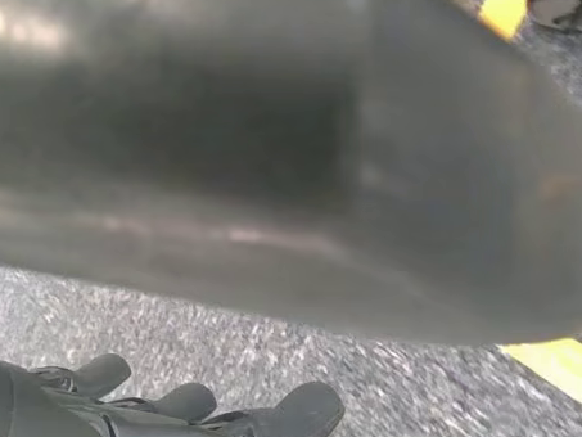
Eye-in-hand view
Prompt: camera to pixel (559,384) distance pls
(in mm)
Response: 539

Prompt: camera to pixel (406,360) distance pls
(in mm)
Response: 625

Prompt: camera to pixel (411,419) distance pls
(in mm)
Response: 612

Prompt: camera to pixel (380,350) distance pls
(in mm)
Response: 645

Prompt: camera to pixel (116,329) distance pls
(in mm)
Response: 955

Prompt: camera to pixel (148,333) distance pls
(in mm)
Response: 896

